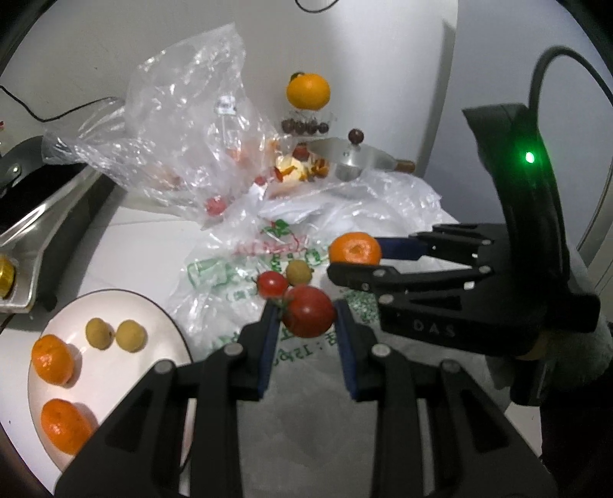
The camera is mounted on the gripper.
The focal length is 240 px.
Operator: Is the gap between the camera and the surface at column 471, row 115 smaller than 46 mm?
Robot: No
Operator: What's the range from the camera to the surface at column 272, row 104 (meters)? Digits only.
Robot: 0.518
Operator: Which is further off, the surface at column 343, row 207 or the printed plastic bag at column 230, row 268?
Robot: surface at column 343, row 207
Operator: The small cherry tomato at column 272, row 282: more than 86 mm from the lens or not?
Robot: Yes
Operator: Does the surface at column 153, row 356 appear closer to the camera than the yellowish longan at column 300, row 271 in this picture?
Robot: Yes
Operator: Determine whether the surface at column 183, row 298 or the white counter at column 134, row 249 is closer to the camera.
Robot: surface at column 183, row 298
